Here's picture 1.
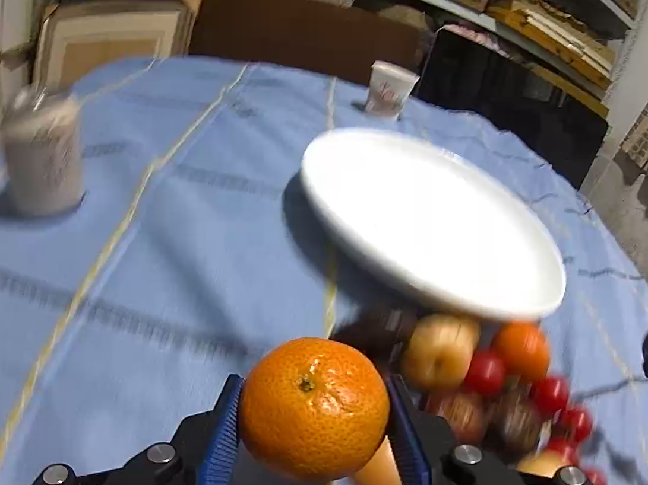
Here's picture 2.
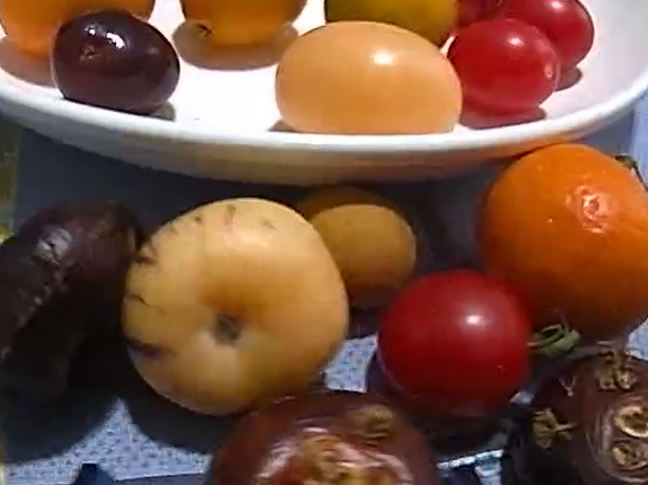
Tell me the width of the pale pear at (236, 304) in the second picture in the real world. 3.8 centimeters
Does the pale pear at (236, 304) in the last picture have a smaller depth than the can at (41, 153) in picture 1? yep
